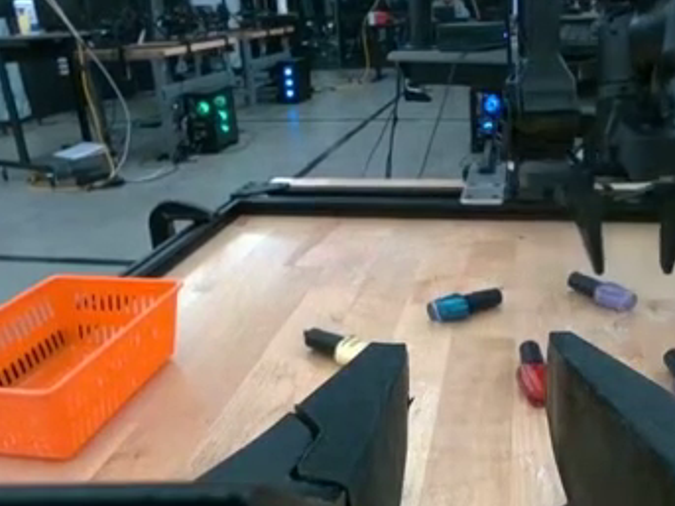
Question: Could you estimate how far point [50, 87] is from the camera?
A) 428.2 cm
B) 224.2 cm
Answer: A) 428.2 cm

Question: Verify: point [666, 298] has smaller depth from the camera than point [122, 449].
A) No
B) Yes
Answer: A) No

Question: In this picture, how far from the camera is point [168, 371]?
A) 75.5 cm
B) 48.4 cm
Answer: B) 48.4 cm

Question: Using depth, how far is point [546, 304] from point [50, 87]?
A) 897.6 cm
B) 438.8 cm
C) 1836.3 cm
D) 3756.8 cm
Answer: B) 438.8 cm

